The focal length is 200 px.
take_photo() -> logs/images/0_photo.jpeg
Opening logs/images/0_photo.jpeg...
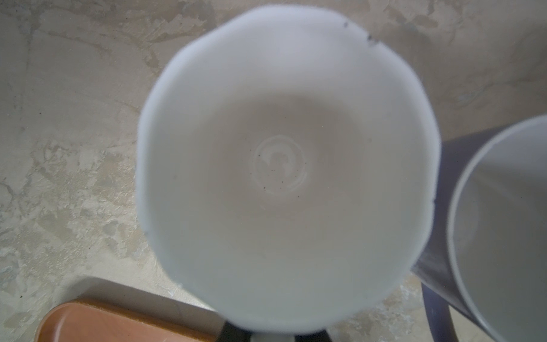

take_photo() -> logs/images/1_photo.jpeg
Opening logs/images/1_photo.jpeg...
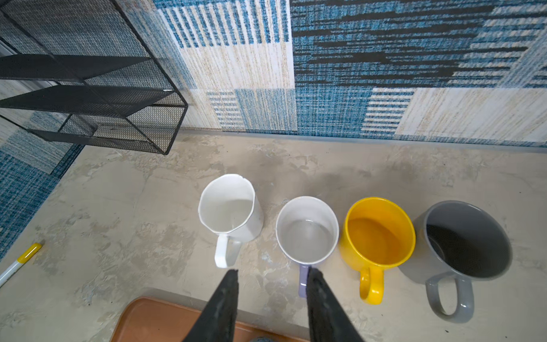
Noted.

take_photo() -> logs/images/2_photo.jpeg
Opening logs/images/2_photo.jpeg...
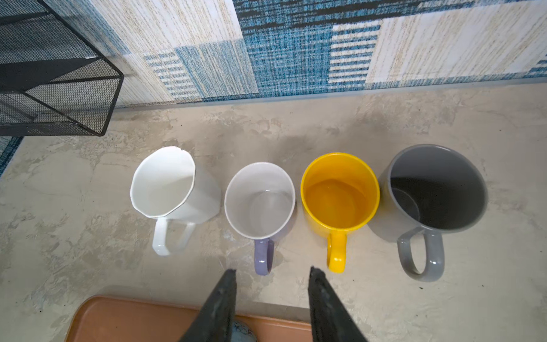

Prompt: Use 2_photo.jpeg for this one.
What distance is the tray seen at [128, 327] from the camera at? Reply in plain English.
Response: The camera sees the tray seen at [128, 327] at a depth of 0.291 m.

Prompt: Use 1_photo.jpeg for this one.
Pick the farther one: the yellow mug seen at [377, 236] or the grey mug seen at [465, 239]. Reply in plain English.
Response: Of the yellow mug seen at [377, 236] and the grey mug seen at [465, 239], the camera is farther from the yellow mug.

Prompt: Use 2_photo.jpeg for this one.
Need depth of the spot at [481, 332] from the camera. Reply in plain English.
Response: The camera sees the spot at [481, 332] at a depth of 0.229 m.

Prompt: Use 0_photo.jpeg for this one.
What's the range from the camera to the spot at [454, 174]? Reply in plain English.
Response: The camera is separated from the spot at [454, 174] by 0.079 m.

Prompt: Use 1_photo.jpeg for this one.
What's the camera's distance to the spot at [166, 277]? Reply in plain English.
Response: Measured from the camera, the spot at [166, 277] is 0.362 m away.

